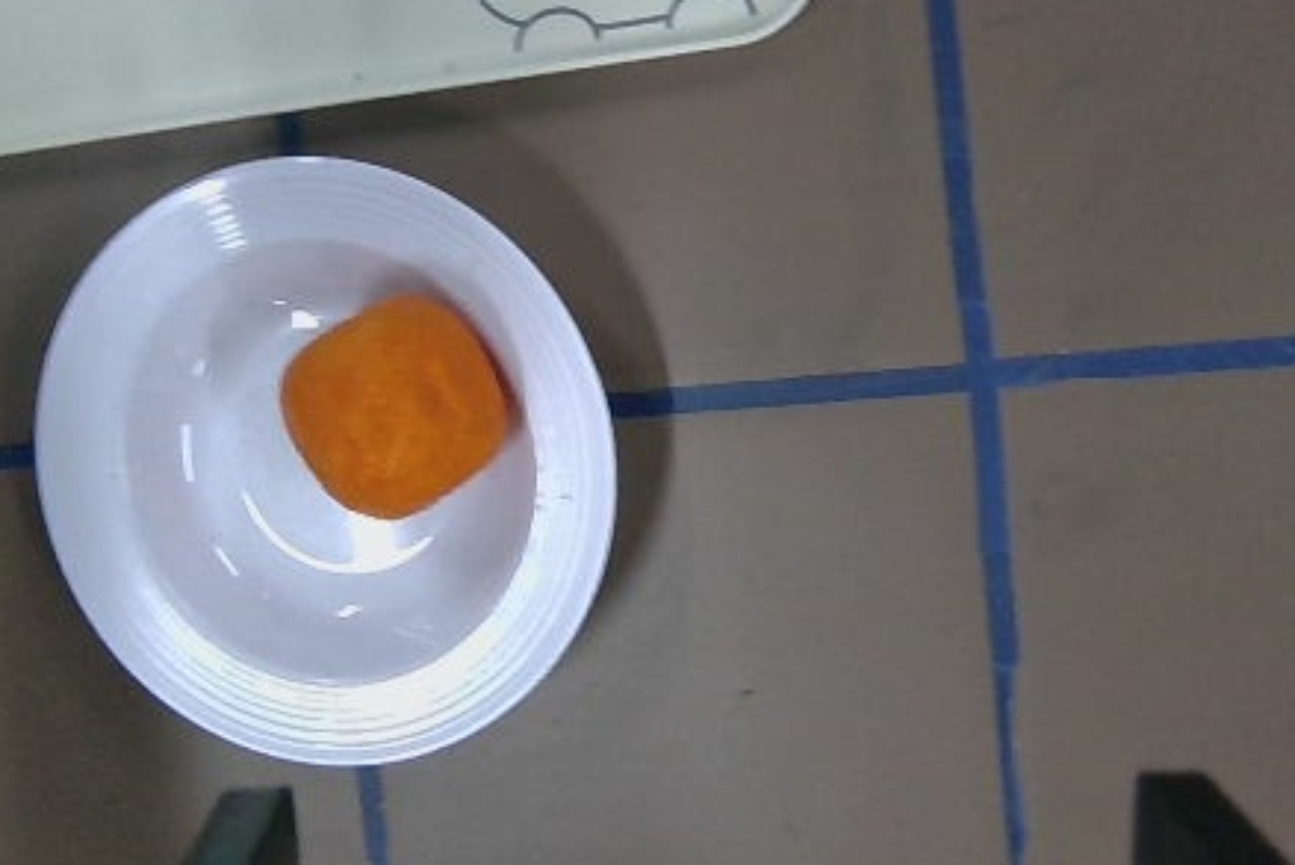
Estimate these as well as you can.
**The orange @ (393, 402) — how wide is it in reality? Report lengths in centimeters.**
Best guess: 7.0 centimeters.

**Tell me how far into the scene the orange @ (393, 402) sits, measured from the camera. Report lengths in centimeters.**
Around 44.9 centimeters.

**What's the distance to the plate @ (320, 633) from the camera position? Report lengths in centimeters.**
It's 52.1 centimeters away.

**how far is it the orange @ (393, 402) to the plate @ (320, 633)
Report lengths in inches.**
I'd say 4.9 inches.

